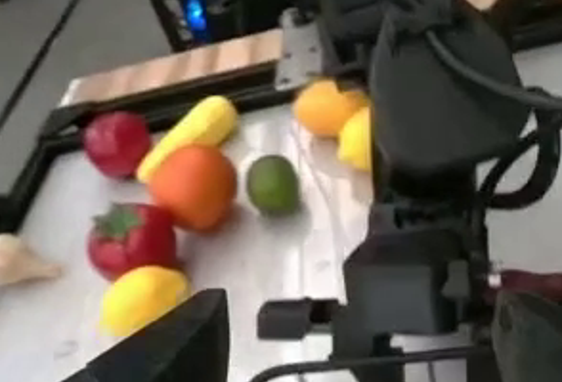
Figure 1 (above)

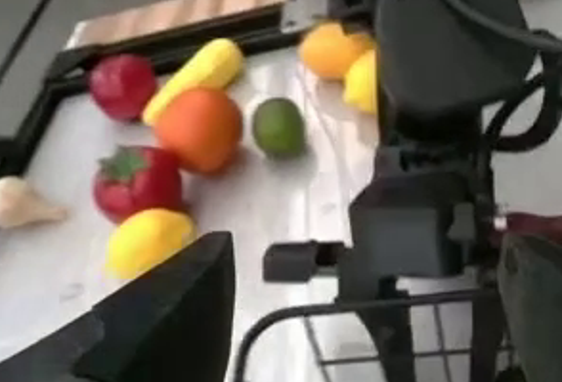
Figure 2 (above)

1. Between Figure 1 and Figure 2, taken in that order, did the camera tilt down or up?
down
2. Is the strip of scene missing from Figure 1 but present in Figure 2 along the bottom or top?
bottom
